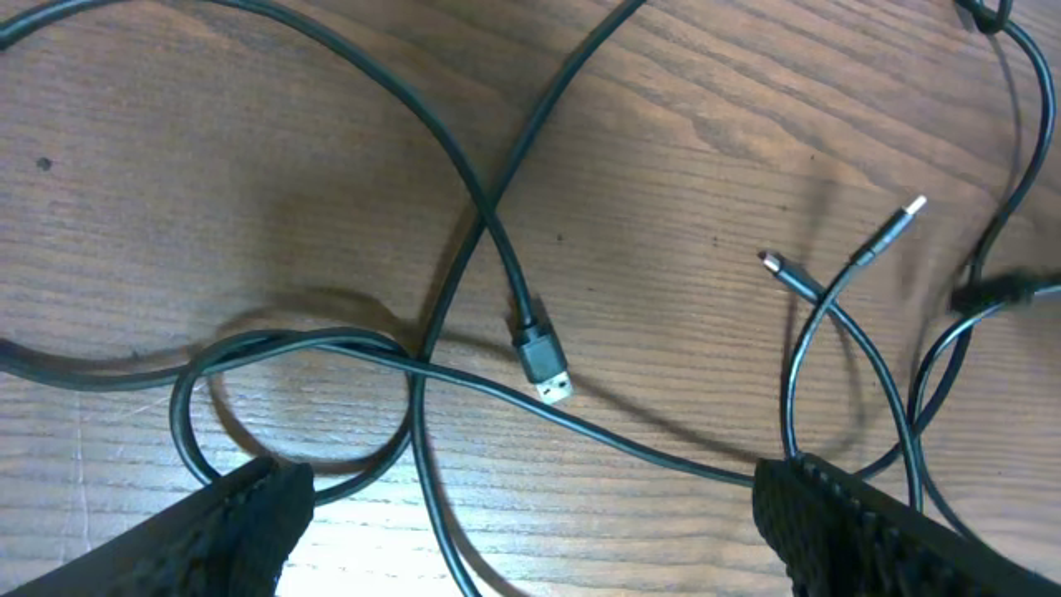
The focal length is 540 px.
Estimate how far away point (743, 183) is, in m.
0.224
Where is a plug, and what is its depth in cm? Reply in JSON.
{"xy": [536, 340], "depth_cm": 18.7}
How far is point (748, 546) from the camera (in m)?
0.224
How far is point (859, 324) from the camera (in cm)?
24.3
